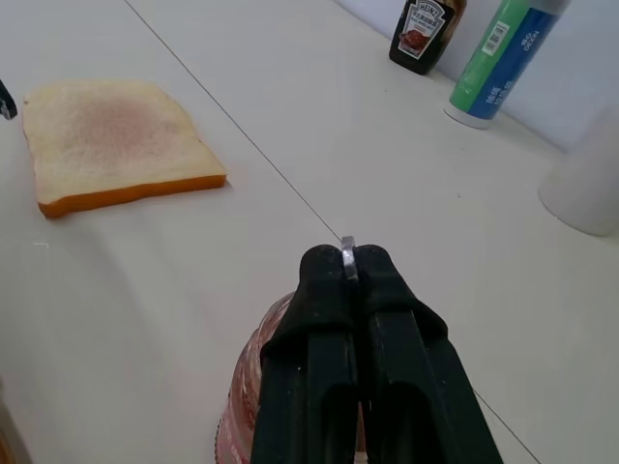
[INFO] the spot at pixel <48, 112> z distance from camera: 25.7 cm
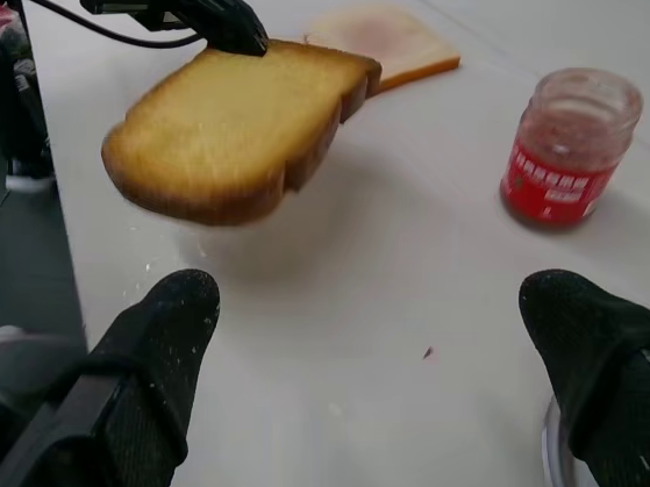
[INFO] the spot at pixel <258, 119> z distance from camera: 24.8 cm
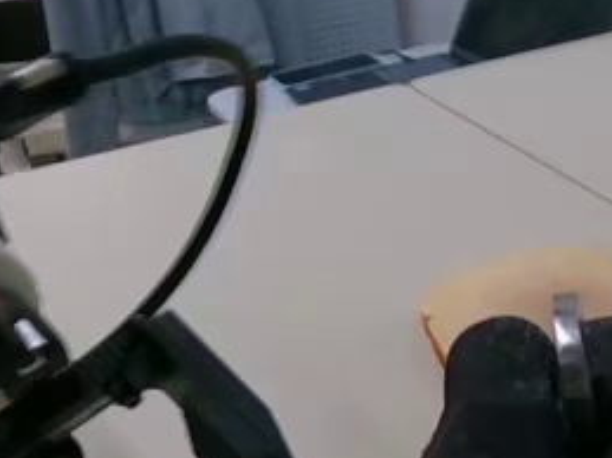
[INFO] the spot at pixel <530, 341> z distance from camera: 8.8 cm
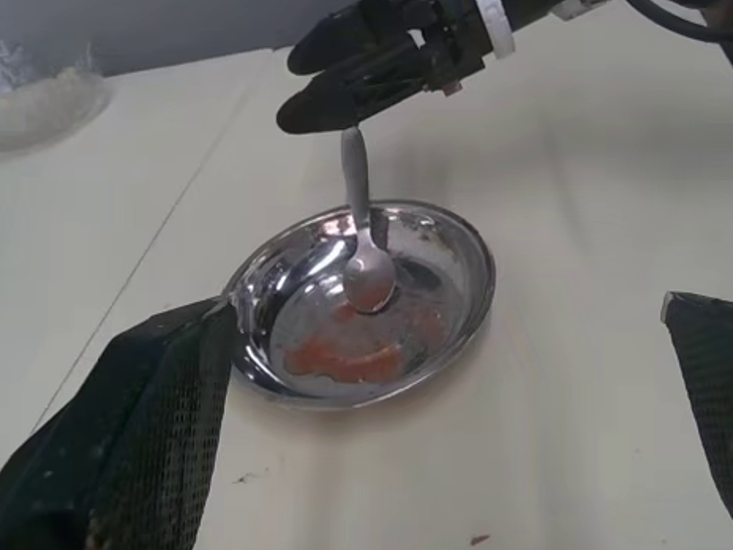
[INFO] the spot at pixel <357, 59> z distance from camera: 27.1 cm
